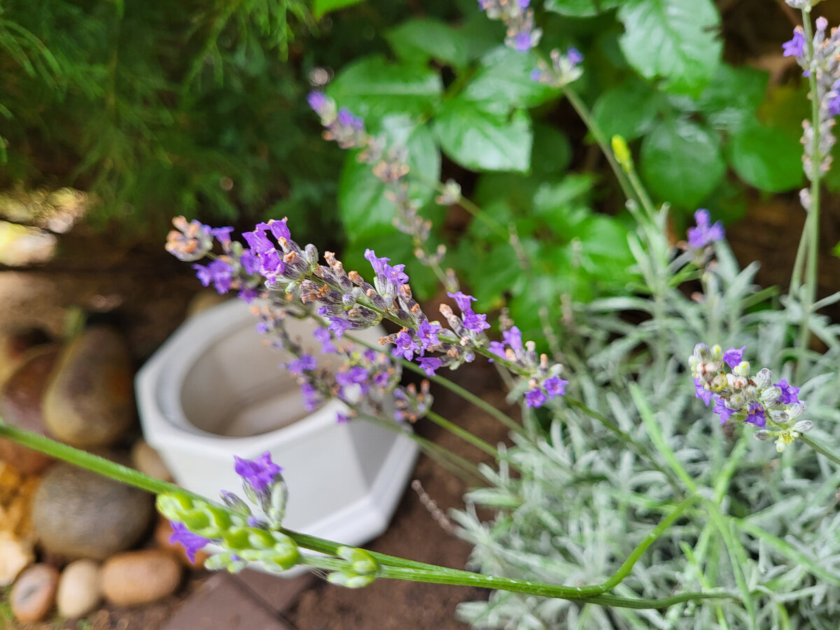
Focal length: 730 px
Question: how wide the serrated green leaf at (372, 190) is? A rough figure will do.
Answer: 5 cm

Question: Which one's nearer, the serrated green leaf at (372, 190) or the long slender stem at (811, 210)?
Answer: the long slender stem

Question: How long is the small tan pebble at (139, 577) from one end to the other? A rough figure will do.
Answer: 6 cm

Question: For a 2 cm opening, is the small tan pebble at (139, 577) narrow enough?
Answer: no

Question: how far the serrated green leaf at (372, 190) from the long slender stem at (811, 210)
A rough figure will do.
Answer: 23 cm

